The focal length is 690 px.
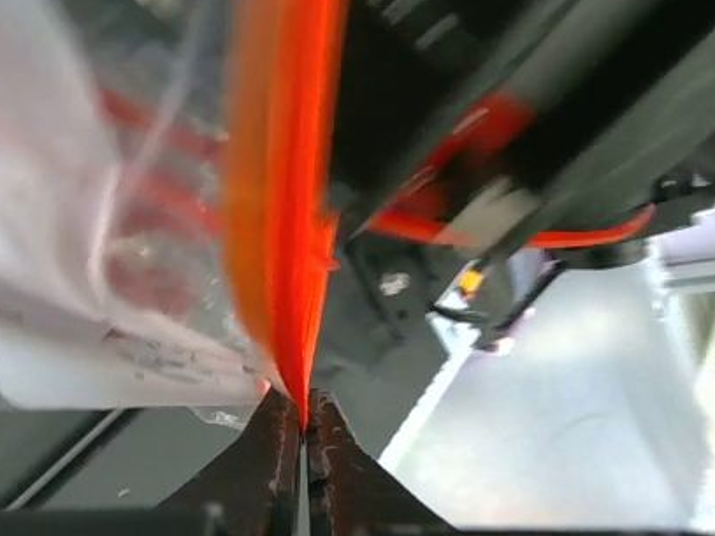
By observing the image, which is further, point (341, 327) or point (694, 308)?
point (694, 308)

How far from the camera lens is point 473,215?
0.091m

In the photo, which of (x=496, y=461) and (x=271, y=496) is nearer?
(x=271, y=496)

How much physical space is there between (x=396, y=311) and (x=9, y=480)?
0.226m

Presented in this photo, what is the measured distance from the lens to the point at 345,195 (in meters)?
0.089

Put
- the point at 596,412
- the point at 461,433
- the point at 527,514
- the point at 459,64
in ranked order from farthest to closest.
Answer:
the point at 596,412 > the point at 527,514 > the point at 461,433 > the point at 459,64

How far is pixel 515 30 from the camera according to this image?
71 mm

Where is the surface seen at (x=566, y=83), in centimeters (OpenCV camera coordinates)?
(2.4, -2.1, 8.2)

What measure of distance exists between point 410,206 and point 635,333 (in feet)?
2.045

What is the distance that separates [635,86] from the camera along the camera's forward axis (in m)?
0.077

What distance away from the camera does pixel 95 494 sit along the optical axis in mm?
262

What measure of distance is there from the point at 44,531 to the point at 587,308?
603 millimetres

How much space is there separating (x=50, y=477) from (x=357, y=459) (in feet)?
0.647

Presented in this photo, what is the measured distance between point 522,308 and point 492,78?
442mm

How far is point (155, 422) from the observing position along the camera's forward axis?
287mm

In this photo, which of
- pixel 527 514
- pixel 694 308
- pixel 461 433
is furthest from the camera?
pixel 694 308

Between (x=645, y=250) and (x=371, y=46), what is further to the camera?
(x=645, y=250)

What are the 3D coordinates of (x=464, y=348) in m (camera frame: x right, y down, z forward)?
(0.070, 0.054, 0.457)

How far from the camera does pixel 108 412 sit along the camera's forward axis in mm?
277

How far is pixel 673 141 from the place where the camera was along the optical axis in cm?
8.4

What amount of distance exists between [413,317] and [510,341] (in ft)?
0.367

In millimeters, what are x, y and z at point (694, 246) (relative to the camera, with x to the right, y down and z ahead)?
(343, -20, 719)

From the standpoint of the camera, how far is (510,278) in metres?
0.513
